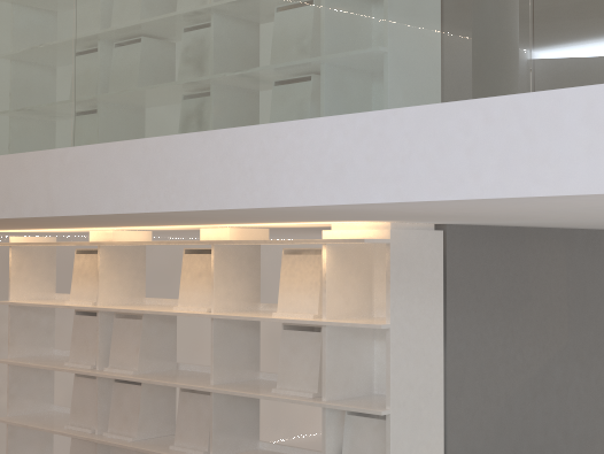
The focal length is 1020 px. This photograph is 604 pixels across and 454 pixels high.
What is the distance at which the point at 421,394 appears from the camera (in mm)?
4073

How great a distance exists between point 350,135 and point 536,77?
1.59 ft

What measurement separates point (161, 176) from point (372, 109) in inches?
29.2

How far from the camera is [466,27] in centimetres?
238

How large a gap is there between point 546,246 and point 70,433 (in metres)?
2.61

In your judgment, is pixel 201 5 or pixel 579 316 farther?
pixel 579 316

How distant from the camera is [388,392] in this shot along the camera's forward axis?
3.94 metres

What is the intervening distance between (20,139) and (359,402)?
1.66 meters

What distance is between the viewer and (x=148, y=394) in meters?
5.20

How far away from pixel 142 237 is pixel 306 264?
137 centimetres

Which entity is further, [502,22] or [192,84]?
[192,84]

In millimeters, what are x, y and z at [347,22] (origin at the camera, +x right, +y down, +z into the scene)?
(119, -535, 2651)

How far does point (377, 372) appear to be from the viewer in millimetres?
4378

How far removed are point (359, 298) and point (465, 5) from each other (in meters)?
2.12

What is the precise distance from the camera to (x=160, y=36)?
3.20 metres

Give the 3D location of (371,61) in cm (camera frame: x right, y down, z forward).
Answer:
(18, -42, 259)

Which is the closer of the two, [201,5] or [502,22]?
[502,22]

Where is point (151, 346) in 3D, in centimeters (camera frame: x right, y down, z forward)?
(-76, 60, 521)

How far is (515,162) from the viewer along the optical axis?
215 centimetres

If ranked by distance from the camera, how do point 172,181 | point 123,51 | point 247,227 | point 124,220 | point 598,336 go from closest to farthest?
point 172,181, point 123,51, point 124,220, point 247,227, point 598,336

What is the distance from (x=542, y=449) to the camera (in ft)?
15.5

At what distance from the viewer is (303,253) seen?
180 inches

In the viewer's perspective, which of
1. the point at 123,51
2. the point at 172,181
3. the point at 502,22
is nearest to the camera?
the point at 502,22
